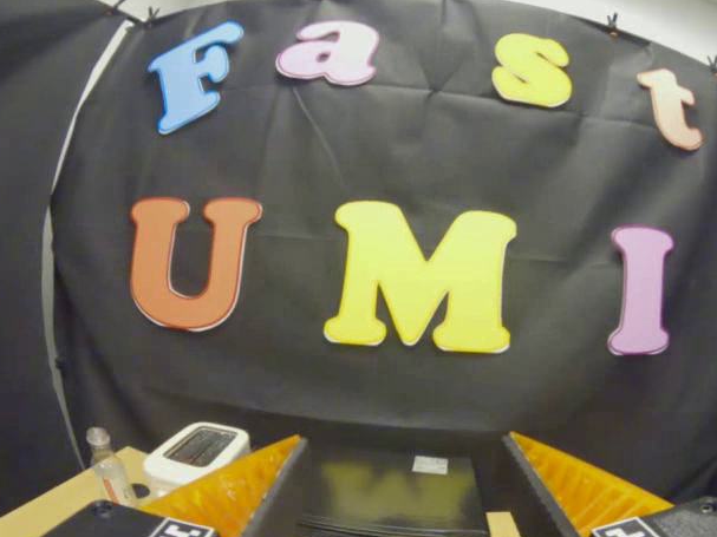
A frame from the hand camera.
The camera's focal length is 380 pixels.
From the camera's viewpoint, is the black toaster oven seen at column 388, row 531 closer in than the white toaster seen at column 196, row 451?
Yes
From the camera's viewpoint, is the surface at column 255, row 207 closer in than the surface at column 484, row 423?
No
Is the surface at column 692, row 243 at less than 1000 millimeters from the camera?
Yes
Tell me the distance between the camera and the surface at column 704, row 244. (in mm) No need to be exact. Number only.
576
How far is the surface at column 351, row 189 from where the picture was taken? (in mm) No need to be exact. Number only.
727
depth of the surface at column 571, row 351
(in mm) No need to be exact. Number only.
625
